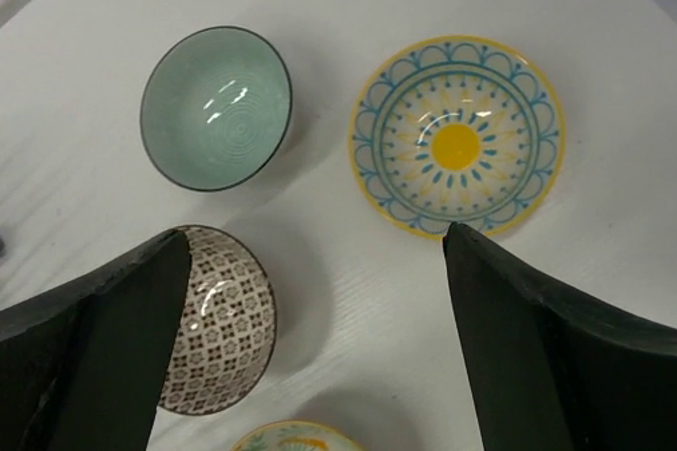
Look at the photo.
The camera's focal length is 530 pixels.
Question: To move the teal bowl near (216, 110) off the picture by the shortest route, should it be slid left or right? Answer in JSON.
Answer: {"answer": "left"}

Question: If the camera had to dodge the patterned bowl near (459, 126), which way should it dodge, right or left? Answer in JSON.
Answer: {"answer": "left"}

